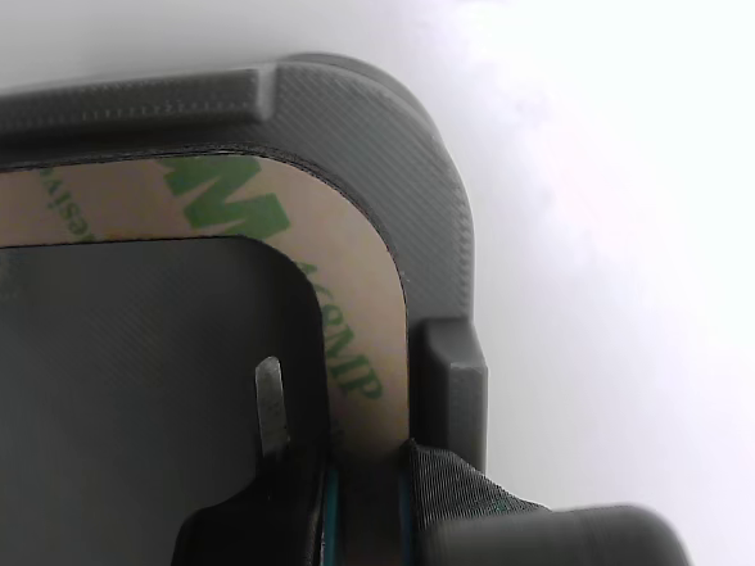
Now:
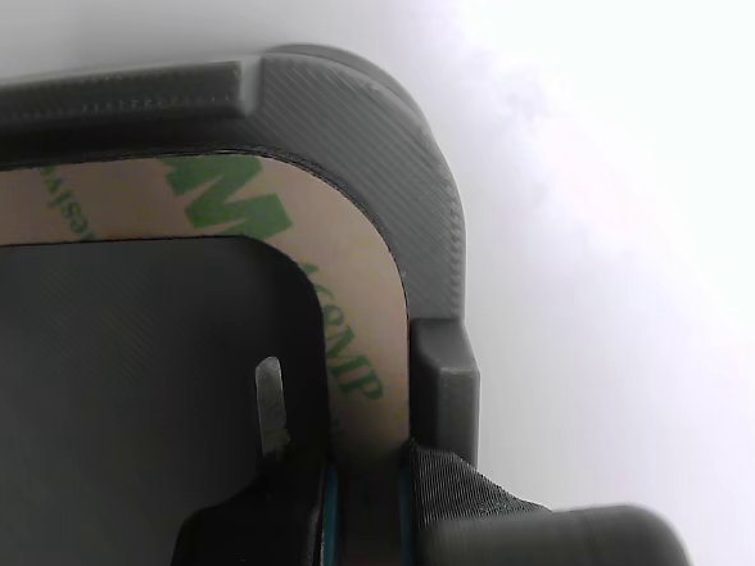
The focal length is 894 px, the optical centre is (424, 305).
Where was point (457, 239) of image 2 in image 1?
[466, 241]
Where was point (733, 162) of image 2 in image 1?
[735, 166]
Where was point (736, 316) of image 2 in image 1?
[738, 317]
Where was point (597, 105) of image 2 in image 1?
[602, 112]
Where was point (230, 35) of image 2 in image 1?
[244, 43]
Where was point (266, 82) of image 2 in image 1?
[282, 89]
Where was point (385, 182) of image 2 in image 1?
[396, 186]
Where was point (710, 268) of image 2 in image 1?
[713, 270]
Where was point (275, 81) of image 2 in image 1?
[290, 88]
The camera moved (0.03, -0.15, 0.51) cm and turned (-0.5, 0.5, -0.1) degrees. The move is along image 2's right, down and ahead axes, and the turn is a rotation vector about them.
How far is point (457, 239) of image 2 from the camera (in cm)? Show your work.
Same point in image 1: (466, 241)
Lens distortion: small
With the camera's turn undone = (466, 241) rotated by (0.5, -0.5, 0.1) degrees = (458, 233)
Parallax in y = 233 - 239 = -6 px, too small to triangulate
Depth by eye ~ 14.4 cm
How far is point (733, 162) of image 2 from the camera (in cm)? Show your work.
Same point in image 1: (735, 166)
Lens distortion: too large to triangulate
Depth by eye ~ 19.5 cm
